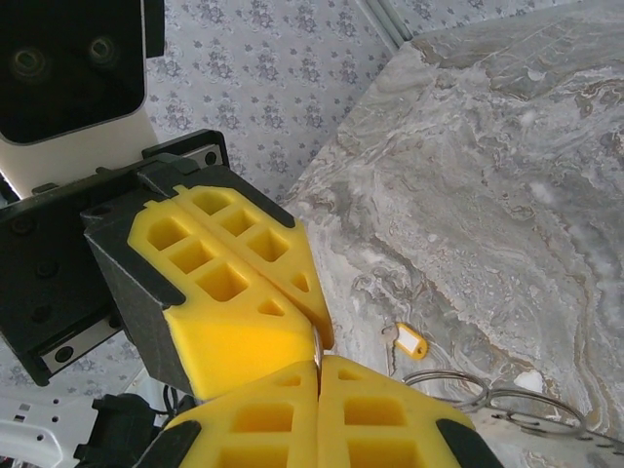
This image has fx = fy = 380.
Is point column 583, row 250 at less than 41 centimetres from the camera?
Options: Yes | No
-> Yes
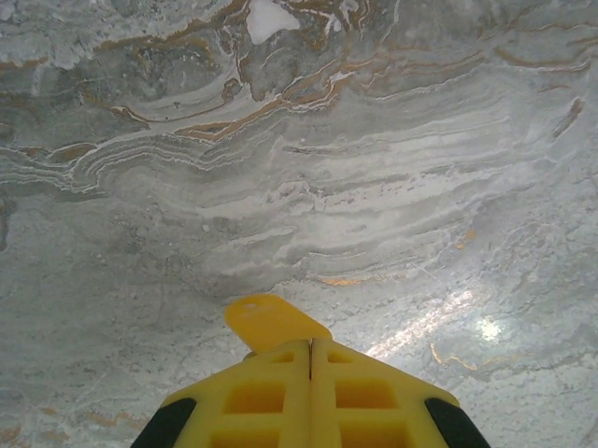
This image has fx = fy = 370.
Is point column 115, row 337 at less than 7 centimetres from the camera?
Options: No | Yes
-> No
